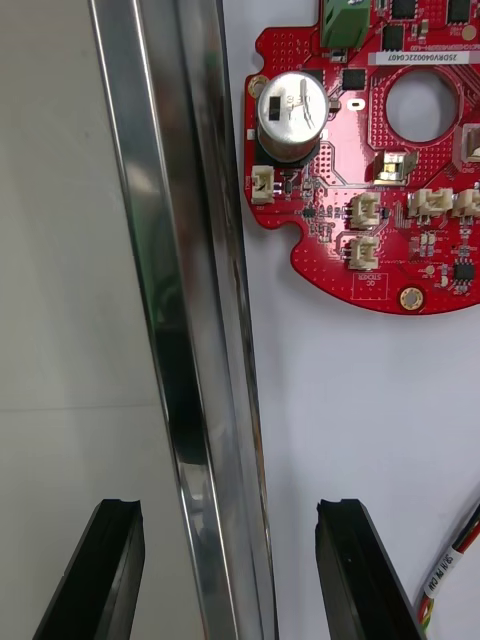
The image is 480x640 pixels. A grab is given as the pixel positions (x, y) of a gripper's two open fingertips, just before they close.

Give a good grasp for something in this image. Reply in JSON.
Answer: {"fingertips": [[223, 120], [355, 142]]}

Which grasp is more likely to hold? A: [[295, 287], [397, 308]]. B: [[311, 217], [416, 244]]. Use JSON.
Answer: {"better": "B", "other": "misses"}

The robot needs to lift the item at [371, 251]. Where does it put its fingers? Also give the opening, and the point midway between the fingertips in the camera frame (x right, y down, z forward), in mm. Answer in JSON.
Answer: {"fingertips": [[308, 231], [419, 230]], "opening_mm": 28, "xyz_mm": [34, -23, 102]}

